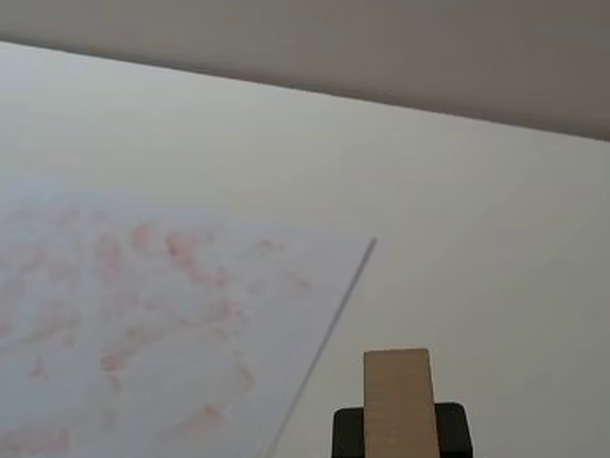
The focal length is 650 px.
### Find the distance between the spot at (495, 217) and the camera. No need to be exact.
approximately 34 cm

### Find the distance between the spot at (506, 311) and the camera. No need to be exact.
approximately 28 cm

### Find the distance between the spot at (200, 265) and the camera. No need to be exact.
approximately 32 cm

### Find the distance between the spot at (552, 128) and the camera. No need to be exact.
approximately 41 cm

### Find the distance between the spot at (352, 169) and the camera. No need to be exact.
approximately 38 cm

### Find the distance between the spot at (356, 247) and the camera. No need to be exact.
approximately 32 cm

